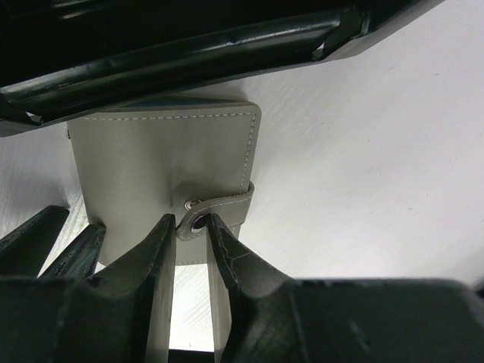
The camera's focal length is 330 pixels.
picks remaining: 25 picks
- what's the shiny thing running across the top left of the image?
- a glossy black bar-like part
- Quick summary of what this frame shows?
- A wrist-camera view of black gripper fingers at a grey-green stitched case or wallet with a snap strap, lying on a pale surface.
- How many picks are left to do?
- There are 25 picks remaining.
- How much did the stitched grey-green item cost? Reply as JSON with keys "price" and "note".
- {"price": null, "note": "can't tell the price from a photo"}
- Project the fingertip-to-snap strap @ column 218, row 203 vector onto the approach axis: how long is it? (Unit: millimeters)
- 9 millimeters
